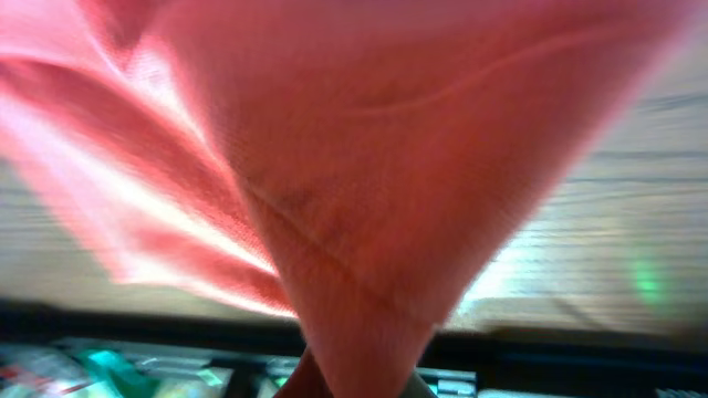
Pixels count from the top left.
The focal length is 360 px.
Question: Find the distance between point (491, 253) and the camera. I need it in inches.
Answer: 5.8 inches

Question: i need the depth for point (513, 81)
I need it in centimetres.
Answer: 10.0 centimetres

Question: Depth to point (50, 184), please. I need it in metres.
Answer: 0.168 metres

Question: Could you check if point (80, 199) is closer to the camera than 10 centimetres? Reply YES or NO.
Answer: NO

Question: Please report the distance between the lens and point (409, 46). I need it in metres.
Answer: 0.101 metres

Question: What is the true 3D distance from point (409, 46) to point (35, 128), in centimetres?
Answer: 15.3 centimetres

